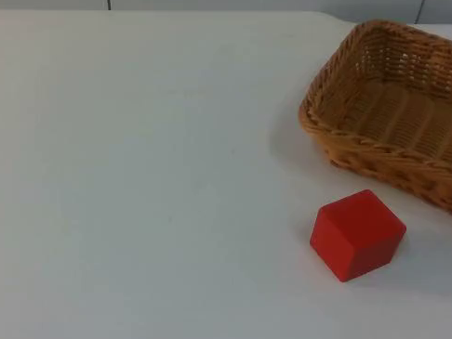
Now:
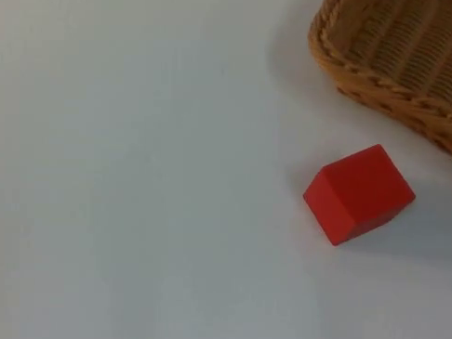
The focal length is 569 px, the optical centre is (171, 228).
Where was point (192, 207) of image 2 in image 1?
[208, 254]
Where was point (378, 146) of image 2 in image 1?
[368, 191]
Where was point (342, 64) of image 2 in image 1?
[329, 130]
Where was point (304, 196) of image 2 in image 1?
[310, 242]
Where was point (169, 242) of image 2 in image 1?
[189, 283]
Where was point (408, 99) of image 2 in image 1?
[388, 152]
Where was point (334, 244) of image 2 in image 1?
[342, 281]
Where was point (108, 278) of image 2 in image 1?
[134, 312]
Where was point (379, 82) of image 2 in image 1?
[362, 141]
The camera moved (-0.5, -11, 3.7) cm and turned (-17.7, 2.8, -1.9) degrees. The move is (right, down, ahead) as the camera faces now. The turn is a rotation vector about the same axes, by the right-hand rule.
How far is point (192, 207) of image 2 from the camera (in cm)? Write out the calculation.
Match in image 1: (208, 254)
Lens distortion: small
Without the rotation = (208, 254) rotated by (17.7, -2.8, 1.9) degrees = (183, 76)
Shift in y = 76 − 207 = -131 px
Pixels from centre = 76 − 228 = -152 px
Depth = (focal length × move down − pixels from centre × move ahead) / shift = (569 × (-11) − (-152) × 3.7) / (-131) = (-6259 − (-562.4)) / (-131) = -5696.6 / (-131) = 43.5 cm
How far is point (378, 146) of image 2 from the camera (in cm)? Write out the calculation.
Match in image 1: (368, 191)
Lens distortion: small
Without the rotation = (368, 191) rotated by (17.7, -2.8, 1.9) degrees = (354, 14)
Shift in y = 14 − 146 = -132 px
Pixels from centre = 14 − 228 = -214 px
Depth = (focal length × move down − pixels from centre × move ahead) / shift = (569 × (-11) − (-214) × 3.7) / (-132) = (-6259 − (-791.8)) / (-132) = -5467.2 / (-132) = 41.4 cm
